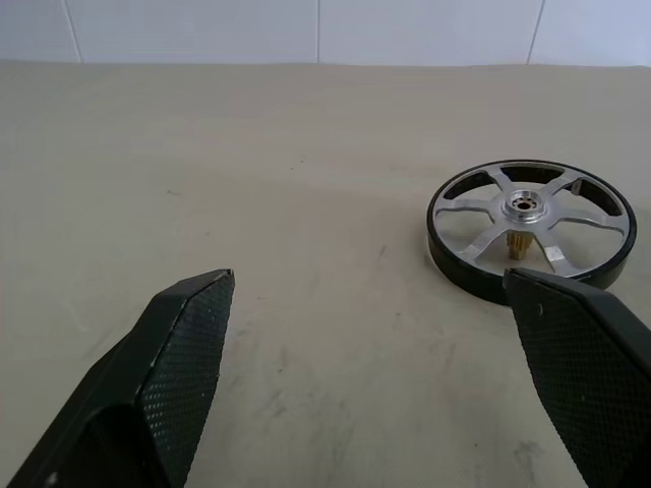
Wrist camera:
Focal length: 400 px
(1) If I'm looking through this camera, how far away is the point at (x=423, y=296)? Roughly is fine.
Solution: 170 mm or so.
(2) What's the depth to the point at (x=535, y=326)? Roughly is fine.
Solution: The depth is 87 mm.
(3) Give the depth of the point at (x=386, y=279) relative to the camera. Roughly is fine.
Solution: Estimated at 180 mm.
(4) So how far away from us is the point at (x=341, y=44) in this picture? Roughly is fine.
Solution: Maybe 484 mm.
